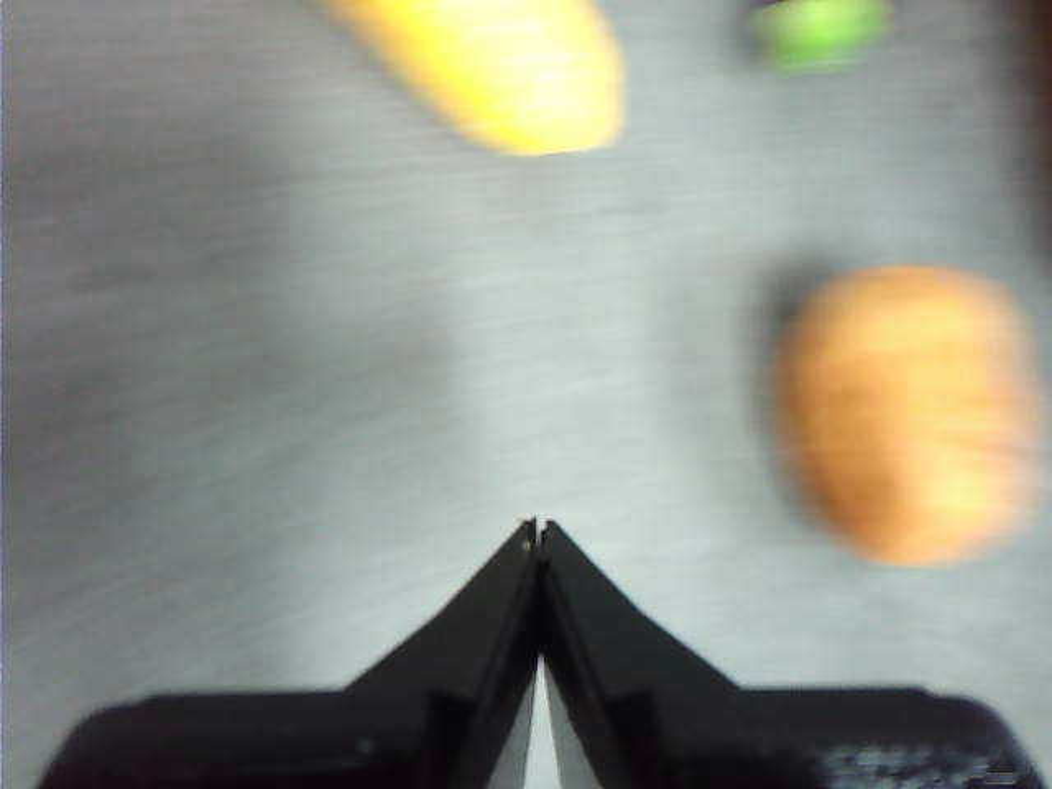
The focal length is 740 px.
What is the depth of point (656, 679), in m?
0.080
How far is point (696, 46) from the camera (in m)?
0.256
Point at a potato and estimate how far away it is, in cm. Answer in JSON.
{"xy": [913, 411], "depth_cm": 21.1}
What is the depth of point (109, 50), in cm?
18.7
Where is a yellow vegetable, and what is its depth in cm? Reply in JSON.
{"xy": [493, 66], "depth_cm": 19.2}
